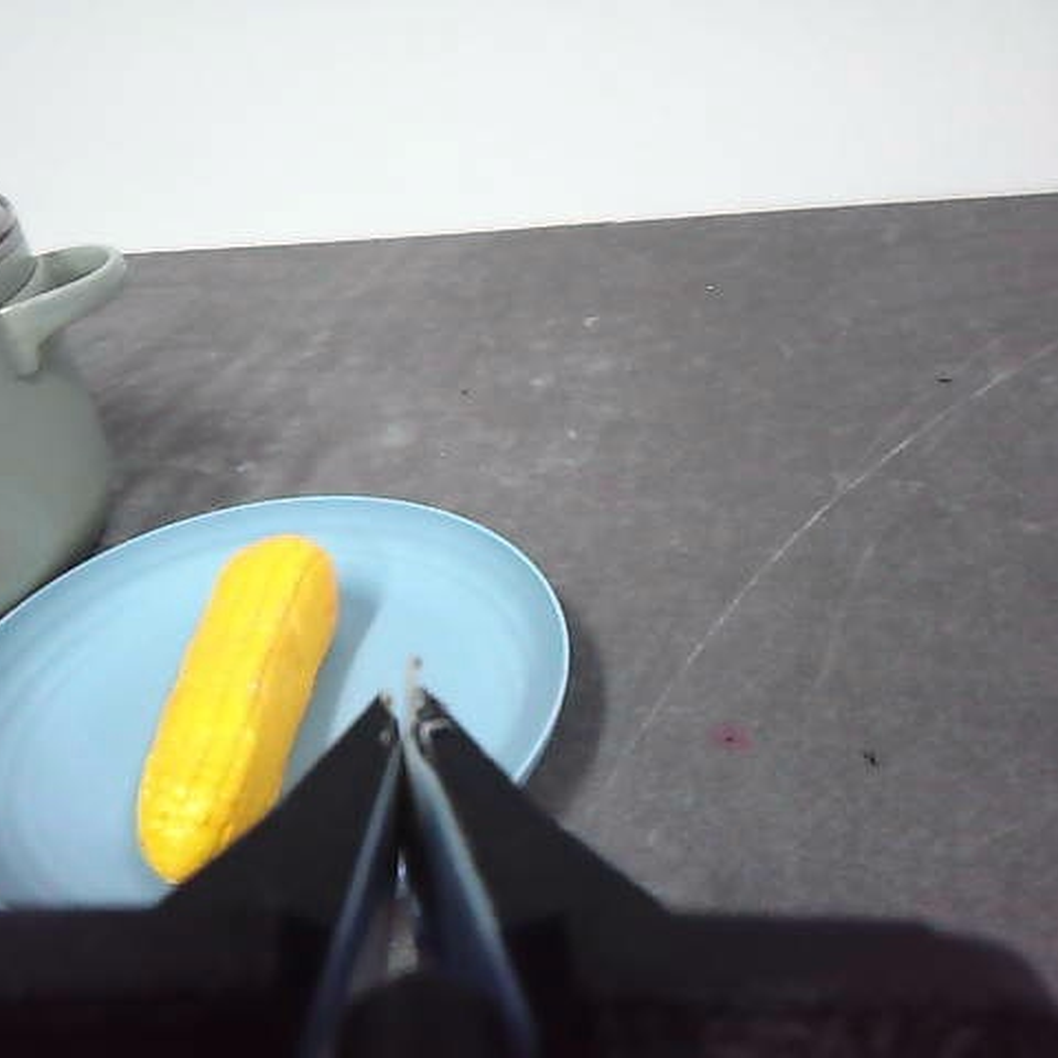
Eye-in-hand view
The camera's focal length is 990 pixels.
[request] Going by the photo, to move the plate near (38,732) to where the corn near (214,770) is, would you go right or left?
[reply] Right.
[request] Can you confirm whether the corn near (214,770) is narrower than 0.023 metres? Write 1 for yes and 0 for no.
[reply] 0
